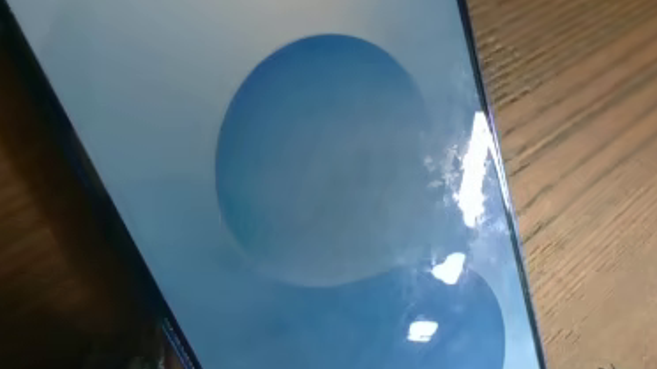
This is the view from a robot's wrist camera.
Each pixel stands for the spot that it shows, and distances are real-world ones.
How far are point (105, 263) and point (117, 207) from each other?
Approximately 0.5in
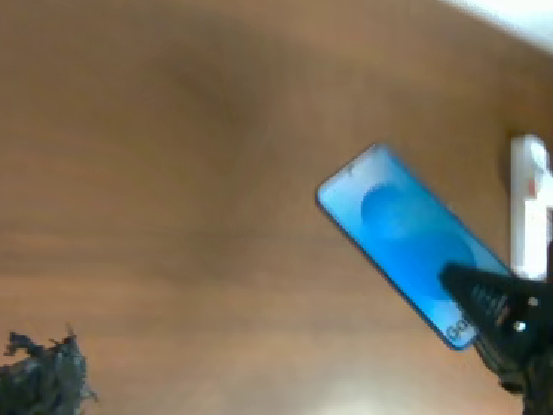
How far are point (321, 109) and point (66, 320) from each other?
Approximately 13.5in
